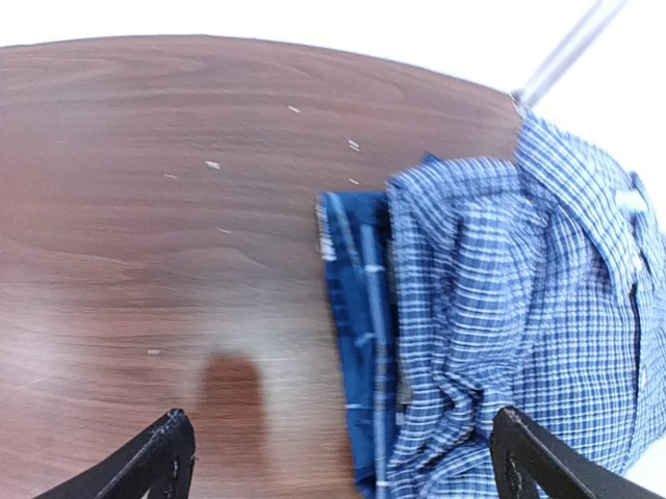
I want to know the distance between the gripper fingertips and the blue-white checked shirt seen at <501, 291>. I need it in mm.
95 millimeters
